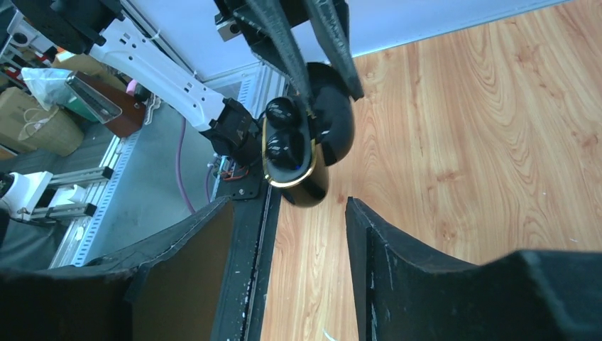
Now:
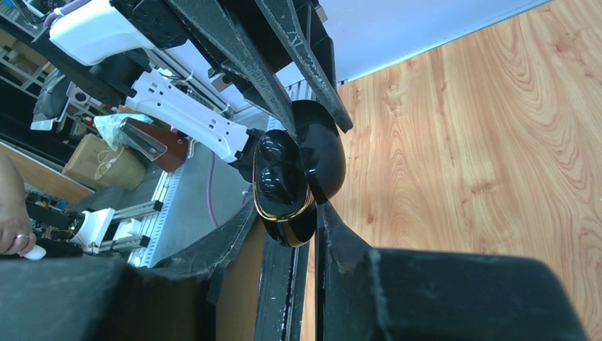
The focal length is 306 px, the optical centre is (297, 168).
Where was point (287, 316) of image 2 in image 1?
[251, 290]
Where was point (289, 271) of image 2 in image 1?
[256, 246]
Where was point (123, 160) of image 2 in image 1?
[56, 122]
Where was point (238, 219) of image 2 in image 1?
on the gripper
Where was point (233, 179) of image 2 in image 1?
[197, 151]
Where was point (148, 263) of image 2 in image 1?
[93, 234]
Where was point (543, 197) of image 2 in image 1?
[498, 188]
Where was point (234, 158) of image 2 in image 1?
[208, 127]
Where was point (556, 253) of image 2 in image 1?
[505, 237]
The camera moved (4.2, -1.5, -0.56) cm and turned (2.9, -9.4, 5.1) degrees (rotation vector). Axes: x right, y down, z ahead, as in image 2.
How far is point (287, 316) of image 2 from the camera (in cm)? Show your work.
Match in image 1: (251, 290)
Lens distortion: small
Corrected for the turn = (251, 290) rotated by (-2.9, 9.4, -5.1) degrees = (313, 309)
Shift in x = 313 − 287 = 26 px
Pixels from centre = 313 − 297 = 16 px
Depth = (focal length × move right − pixels from centre × move ahead) ÷ shift = (306 × 4.2 − 16 × (-0.56)) ÷ 26 = (1285.2 − (-8.96)) ÷ 26 = 1294.16 ÷ 26 = 49.8 cm
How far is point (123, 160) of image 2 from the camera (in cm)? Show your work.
Match in image 1: (56, 122)
Lens distortion: small
Corrected for the turn = (56, 122) rotated by (-2.9, 9.4, -5.1) degrees = (127, 159)
Shift in x = 127 − 123 = 4 px, too small to triangulate
Depth by eye ≈ 313.5 cm
